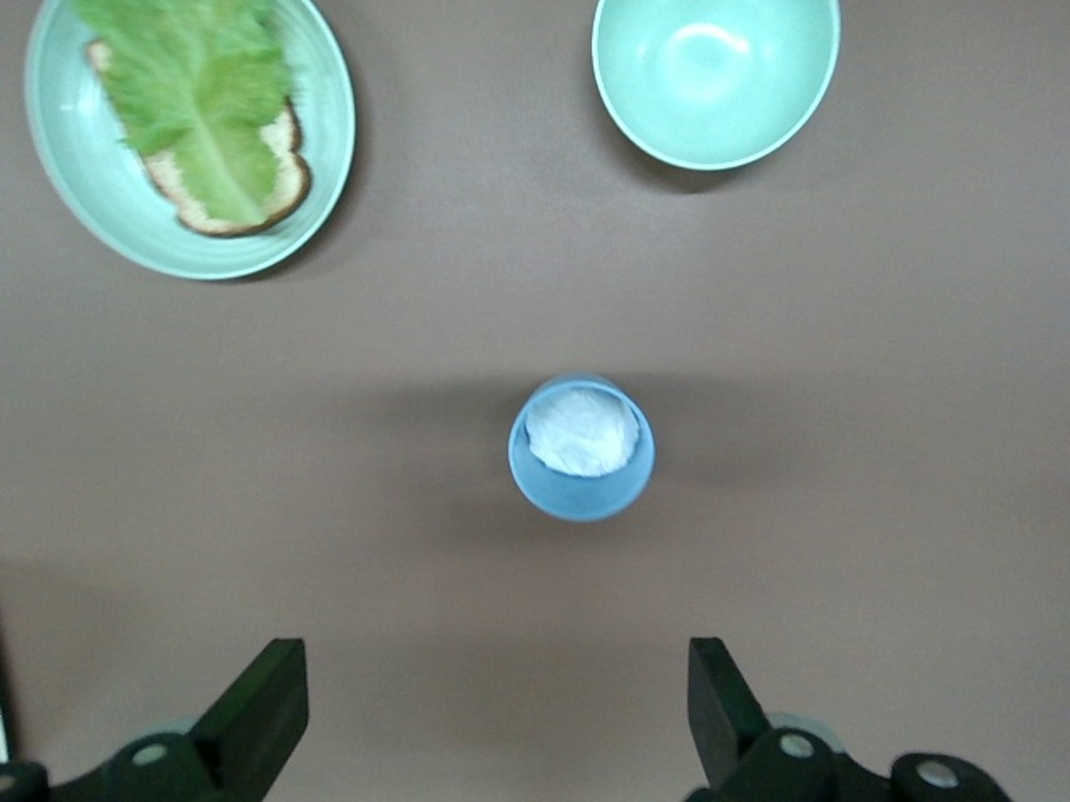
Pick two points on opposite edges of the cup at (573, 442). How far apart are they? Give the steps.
Physical size: about 8.9 cm
Edges: (528, 397), (633, 502)
Apparent size = sqrt((633 - 528)^2 + (502 - 397)^2) = 148 px
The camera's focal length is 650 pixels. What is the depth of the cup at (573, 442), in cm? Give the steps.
Distance = focal length * physical size / apparent size = 650 * 8.9 / 148 = 39.1 cm
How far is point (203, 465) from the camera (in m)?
0.469
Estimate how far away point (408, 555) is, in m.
0.480
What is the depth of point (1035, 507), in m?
0.461
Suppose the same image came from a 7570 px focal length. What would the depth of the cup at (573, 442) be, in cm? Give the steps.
Distance = focal length * physical size / apparent size = 7570 * 8.9 / 148 = 455.2 cm
